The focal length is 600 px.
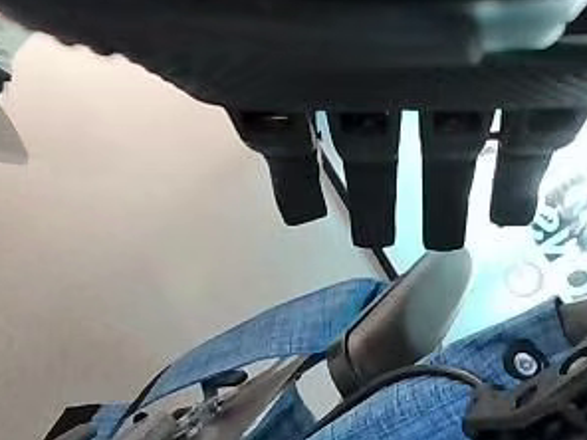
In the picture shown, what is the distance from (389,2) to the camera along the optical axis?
0.055 metres

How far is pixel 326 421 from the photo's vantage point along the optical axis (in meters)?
0.267

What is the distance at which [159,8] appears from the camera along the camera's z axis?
0.060 m

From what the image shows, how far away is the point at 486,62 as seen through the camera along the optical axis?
0.075 m

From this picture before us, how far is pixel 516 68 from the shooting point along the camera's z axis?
7.6cm

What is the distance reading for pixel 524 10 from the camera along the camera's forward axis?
0.054 metres

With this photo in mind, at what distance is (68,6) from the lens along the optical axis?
6.2cm

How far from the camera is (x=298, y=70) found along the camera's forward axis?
7.4cm
